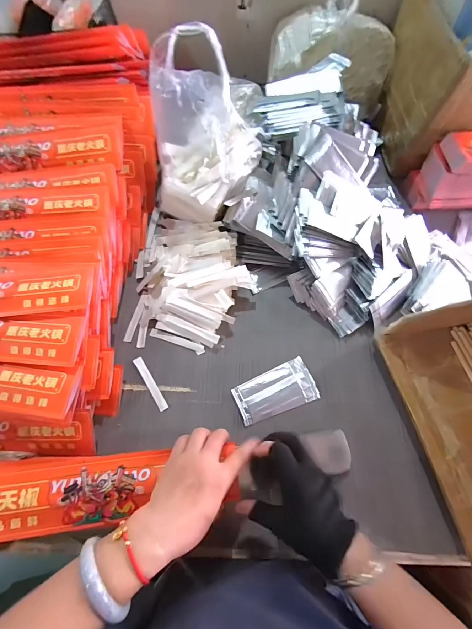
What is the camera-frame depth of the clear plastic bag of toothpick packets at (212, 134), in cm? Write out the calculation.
Opposite edges: (196, 22), (213, 221)
True span across the line of sight ≈ 29.6 cm
Span in the image = √((213 − 196)² + (221 − 22)²) = 200 px
Focal length ≈ 280 px
Depth = focal length × true span / span in the image = 280 × 29.6 / 200 = 41.4 cm
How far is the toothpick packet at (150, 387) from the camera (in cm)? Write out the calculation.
Opposite edges: (136, 358), (165, 410)
True span across the line of sight ≈ 9.2 cm
Span in the image = √((165 − 136)² + (410 − 358)²) = 60 px
Depth = focal length × true span / span in the image = 280 × 9.2 / 60 = 42.9 cm
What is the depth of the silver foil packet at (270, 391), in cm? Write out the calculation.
Opposite edges: (237, 408), (312, 377)
True span across the line of sight ≈ 12.5 cm
Span in the image = √((312 − 237)² + (408 − 377)²) = 81 px
Depth = focal length × true span / span in the image = 280 × 12.5 / 81 = 43.2 cm
